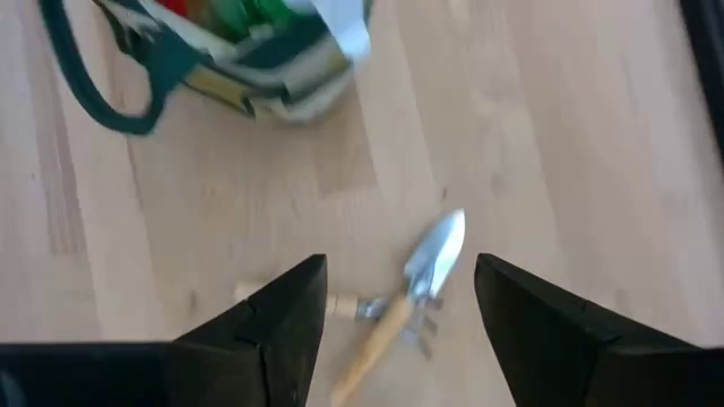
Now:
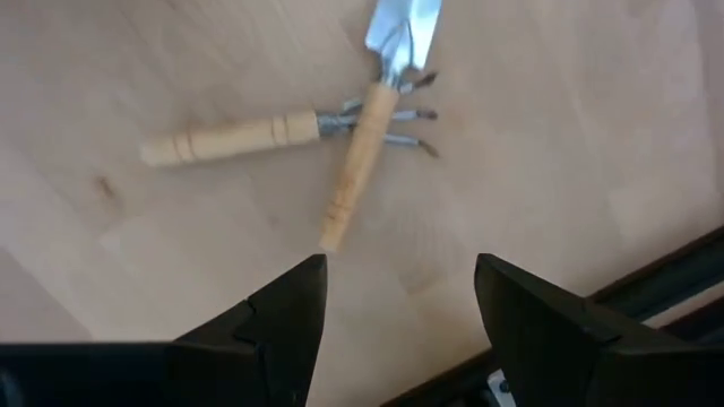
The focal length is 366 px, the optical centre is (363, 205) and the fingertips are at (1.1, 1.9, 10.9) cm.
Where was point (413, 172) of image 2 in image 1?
[410, 365]
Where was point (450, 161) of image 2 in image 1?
[439, 363]
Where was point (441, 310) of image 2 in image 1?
out of view
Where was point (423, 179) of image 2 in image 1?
[416, 372]
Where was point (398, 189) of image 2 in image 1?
[396, 375]
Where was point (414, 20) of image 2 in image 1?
[437, 265]
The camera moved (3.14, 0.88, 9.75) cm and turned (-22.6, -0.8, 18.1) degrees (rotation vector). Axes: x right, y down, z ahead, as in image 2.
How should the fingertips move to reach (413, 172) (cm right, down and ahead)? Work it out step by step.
In image 1: (410, 365)
Lens distortion: small
Corrected for the turn = (410, 365) rotated by (22.6, 0.8, -18.1) degrees = (434, 193)
Disparity in x = 434 - 413 = 21 px
Pixels from centre = 434 - 363 = 71 px
Depth = (focal length · move right - pixels from centre · move ahead) / disparity = (366 · 3.14 - 71 · 9.75) / 21 = (1149.24 - 692.25) / 21 = 456.99 / 21 = 21.8 cm
Right of the camera = (x - centre x) · depth / focal length = (413 - 363) · 21.8 / 366 = 3.0 cm
Down from the camera = (y - centre y) · depth / focal length = (172 - 205) · 21.8 / 366 = -2.0 cm
From the fingertips = (right, down, depth) - fingertips = (3.0, -2.0, 21.8) - (1.1, 1.9, 10.9) = (1.9, -3.9, 10.9) cm
Between the fingers? no
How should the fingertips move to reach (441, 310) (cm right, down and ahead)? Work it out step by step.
In image 1: out of view, so can't triangulate
Depth ≈ 24.8 cm
Right of the camera = (x - centre x) · depth / focal length = (441 - 363) · 24.8 / 366 = 5.3 cm
Down from the camera = (y - centre y) · depth / focal length = (310 - 205) · 24.8 / 366 = 7.1 cm
From the fingertips = (right, down, depth) - fingertips = (5.3, 7.1, 24.8) - (1.1, 1.9, 10.9) = (4.2, 5.2, 13.9) cm
Between the fingers? no
